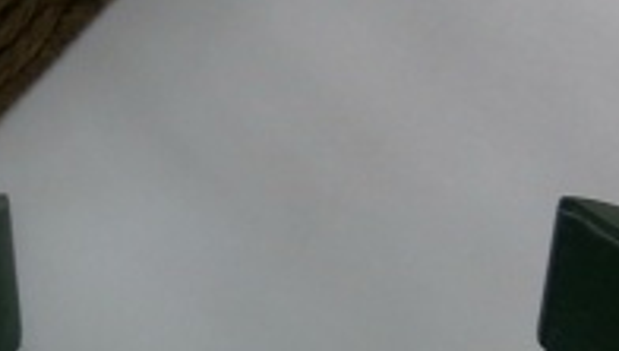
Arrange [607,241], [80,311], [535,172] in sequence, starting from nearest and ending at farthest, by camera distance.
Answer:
[607,241]
[80,311]
[535,172]

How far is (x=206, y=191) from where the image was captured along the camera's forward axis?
18.4 cm

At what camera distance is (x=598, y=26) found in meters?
0.210

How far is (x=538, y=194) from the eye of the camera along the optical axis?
194mm

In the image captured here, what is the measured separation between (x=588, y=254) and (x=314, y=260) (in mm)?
99

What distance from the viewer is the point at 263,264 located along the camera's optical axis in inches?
7.08

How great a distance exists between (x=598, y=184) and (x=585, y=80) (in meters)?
0.031

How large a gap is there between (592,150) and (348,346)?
8.7 cm

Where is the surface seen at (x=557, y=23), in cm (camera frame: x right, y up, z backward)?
(7.0, 4.4, -20.9)

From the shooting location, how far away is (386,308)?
18.0cm

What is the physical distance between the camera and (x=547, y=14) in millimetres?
210

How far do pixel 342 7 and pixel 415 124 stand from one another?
0.133ft

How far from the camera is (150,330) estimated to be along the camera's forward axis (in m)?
0.172

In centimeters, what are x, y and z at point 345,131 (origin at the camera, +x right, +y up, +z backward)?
(0.9, 1.2, -19.3)

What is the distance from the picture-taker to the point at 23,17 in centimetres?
16.3

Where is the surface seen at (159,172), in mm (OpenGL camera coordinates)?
(-41, 1, -183)

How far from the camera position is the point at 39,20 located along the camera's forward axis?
172mm

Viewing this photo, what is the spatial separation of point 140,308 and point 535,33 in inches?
5.34

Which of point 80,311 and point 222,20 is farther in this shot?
point 222,20

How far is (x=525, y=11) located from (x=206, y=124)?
9.9cm

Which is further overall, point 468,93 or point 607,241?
point 468,93

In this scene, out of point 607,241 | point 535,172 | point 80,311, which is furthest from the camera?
point 535,172
